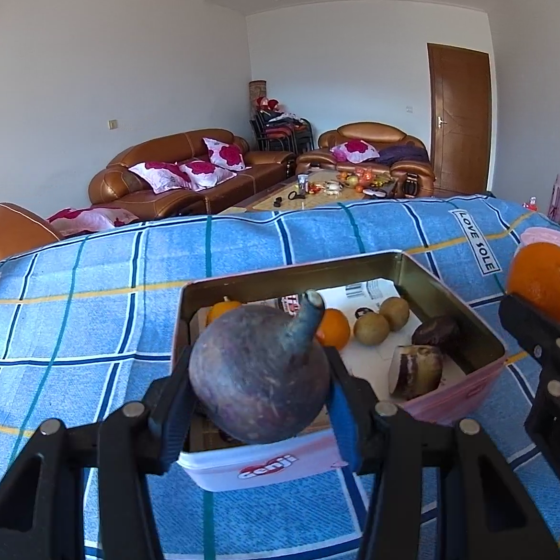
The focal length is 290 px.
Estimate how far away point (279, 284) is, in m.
0.253
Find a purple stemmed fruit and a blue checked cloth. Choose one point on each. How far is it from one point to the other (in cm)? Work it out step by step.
Purple stemmed fruit: pixel (258, 369), depth ≈ 8.1 cm
Blue checked cloth: pixel (77, 337), depth ≈ 24.0 cm
Difference in the image plane ≈ 17.8 cm
Depth difference = 24.0 − 8.1 = 15.9 cm
Total distance = √(difference in the image plane² + depth difference²) = √(17.8² + 15.9²) = 23.9 cm
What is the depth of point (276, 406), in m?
0.079
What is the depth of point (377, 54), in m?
2.833
